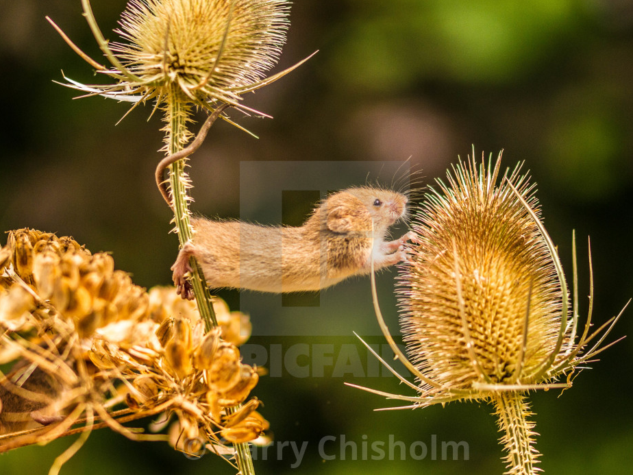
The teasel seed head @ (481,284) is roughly four centimetres across.
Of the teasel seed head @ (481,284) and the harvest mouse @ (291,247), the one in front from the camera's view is the teasel seed head.
